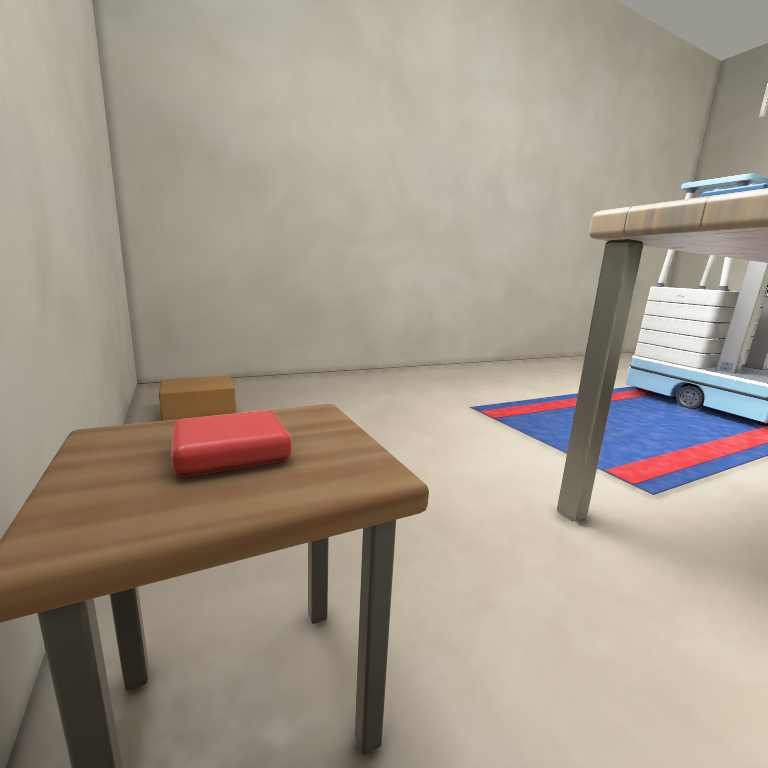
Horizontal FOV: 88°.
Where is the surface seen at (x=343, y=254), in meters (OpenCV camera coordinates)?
(-0.245, -0.784, 2.386)

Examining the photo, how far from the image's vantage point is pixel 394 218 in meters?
2.47

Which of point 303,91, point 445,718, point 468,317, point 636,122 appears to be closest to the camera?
point 445,718

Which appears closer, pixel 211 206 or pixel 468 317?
pixel 211 206

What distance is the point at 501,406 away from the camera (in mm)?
1983

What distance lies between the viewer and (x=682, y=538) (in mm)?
1000

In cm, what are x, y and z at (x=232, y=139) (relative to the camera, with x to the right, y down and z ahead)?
(-76.2, -123.0, 198.2)

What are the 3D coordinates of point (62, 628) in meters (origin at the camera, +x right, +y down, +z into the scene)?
(-0.249, 0.190, 0.305)

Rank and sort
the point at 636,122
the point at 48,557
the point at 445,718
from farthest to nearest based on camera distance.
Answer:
the point at 636,122
the point at 445,718
the point at 48,557

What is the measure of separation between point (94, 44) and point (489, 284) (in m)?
2.46

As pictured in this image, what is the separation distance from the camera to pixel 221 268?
2106 millimetres

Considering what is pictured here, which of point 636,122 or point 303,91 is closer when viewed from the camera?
point 303,91

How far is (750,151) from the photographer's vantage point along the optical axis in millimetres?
3340

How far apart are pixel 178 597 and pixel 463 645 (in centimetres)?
53.0

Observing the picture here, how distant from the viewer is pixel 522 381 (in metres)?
2.55

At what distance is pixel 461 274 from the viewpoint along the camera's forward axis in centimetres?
280.7

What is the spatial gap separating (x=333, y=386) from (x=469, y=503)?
4.151ft

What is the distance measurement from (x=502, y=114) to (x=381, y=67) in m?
0.91

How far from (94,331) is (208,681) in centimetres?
101.0

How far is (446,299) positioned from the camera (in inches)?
110.35

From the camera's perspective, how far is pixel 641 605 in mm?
780

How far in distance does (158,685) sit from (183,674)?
33 millimetres

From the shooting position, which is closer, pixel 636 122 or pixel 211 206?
pixel 211 206
